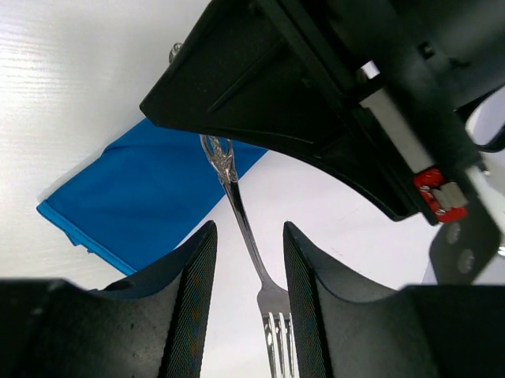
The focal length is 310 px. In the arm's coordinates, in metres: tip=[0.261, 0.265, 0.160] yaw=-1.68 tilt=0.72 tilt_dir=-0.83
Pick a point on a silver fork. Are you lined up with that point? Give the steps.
Silver fork: pixel (222, 163)
Going straight down, the gripper lands at: (171, 162)
Offset right in the picture ≈ -0.003 m
Offset up in the picture ≈ 0.027 m
Picture right, in the arm's axes = (cos(yaw), sin(yaw)) = (cos(-1.68), sin(-1.68)) = (-0.109, -0.994)
Picture up, in the arm's axes = (-sin(yaw), cos(yaw)) = (0.994, -0.109)
Move = offset right × picture right + offset up × picture up = -0.003 × (-0.109, -0.994) + 0.027 × (0.994, -0.109) = (0.027, 0.000) m
New position = tip + move = (0.261, 0.265) + (0.027, 0.000) = (0.288, 0.265) m
Length of the move = √(0.027² + 0.000²) = 0.027 m
Lined up (within 0.02 m)? 0.027 ≥ 0.02, so no
